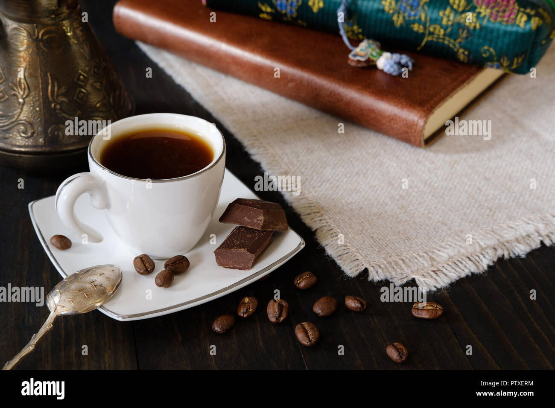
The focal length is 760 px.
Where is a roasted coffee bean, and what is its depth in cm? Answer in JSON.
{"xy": [427, 310], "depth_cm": 35.7}
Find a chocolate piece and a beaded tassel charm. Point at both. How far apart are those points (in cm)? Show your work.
Chocolate piece: pixel (255, 215), depth ≈ 36.8 cm
Beaded tassel charm: pixel (379, 57), depth ≈ 50.2 cm
Gap across the image ≈ 12.9 cm
Depth gap = 50.2 - 36.8 = 13.4 cm
Straight-line distance = √(gap across the image² + depth gap²) = √(12.9² + 13.4²) = 18.6 cm
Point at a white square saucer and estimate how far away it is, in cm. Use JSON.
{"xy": [144, 287], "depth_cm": 34.9}
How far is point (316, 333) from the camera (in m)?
0.347
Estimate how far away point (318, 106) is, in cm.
51.1
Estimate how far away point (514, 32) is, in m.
0.480
